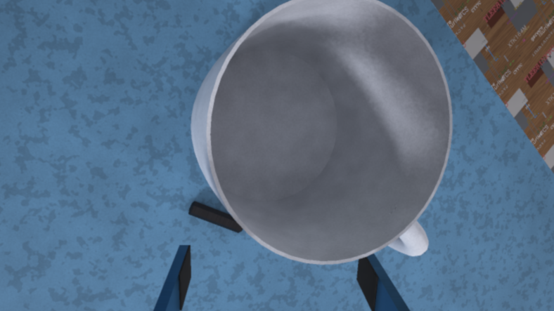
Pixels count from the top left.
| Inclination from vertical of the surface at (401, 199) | 1° |
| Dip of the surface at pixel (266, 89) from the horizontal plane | 0° |
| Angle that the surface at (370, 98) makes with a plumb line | 4° |
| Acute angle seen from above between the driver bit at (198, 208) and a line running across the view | 25° |
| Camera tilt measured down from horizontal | 70° |
